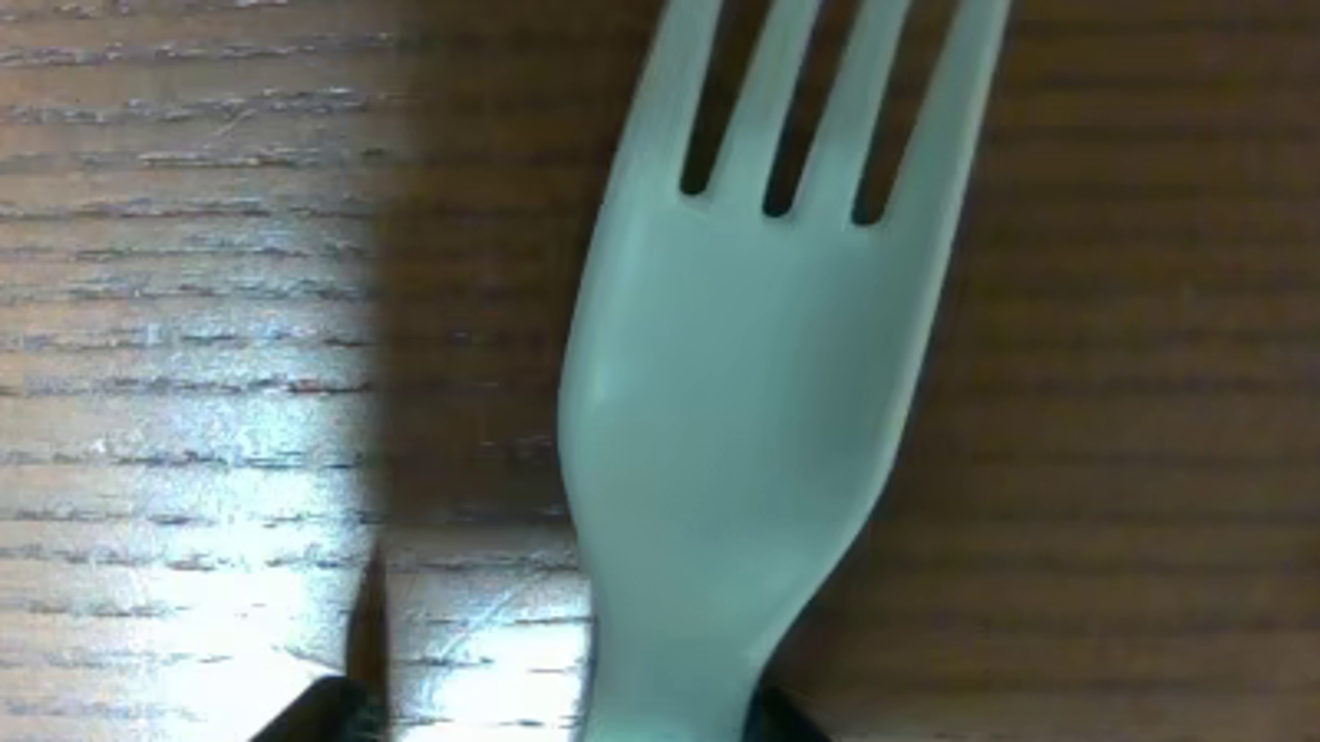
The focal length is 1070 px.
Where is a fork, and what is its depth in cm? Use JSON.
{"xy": [754, 324], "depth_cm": 8.1}
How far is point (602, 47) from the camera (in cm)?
7.9
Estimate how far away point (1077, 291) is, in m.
0.081
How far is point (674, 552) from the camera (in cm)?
8.8
